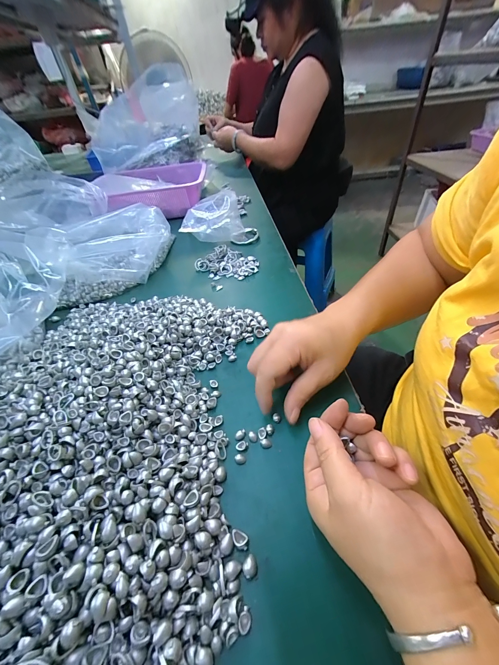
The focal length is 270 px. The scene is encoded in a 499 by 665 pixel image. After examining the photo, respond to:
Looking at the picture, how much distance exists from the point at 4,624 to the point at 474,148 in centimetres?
189.2

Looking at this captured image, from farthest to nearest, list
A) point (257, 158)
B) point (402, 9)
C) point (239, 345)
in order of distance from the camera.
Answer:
point (402, 9)
point (257, 158)
point (239, 345)

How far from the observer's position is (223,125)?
0.915m

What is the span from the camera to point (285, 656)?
0.152 m

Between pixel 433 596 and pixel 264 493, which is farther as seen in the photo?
pixel 264 493

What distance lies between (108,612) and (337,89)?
3.709 ft

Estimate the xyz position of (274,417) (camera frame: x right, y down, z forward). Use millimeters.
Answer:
(24, 82, 258)

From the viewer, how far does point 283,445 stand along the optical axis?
0.791 feet

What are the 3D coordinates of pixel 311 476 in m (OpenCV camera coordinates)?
(0.044, 0.101, 0.187)

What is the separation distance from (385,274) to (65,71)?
2.385 metres

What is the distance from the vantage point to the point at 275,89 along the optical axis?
802mm

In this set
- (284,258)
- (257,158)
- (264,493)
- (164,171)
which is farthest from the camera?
(257,158)

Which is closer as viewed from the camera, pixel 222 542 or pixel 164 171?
pixel 222 542

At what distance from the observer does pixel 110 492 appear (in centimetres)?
20.2

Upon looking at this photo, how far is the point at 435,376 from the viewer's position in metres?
0.207

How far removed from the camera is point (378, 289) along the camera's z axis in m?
0.288

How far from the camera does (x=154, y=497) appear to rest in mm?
201

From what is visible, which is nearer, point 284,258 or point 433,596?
point 433,596

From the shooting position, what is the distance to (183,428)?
0.819 ft

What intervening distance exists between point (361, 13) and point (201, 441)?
2464mm

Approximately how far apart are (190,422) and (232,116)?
6.731 feet

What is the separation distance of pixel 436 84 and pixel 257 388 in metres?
2.653

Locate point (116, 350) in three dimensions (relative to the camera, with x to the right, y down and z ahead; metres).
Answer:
(-0.144, 0.019, 0.288)
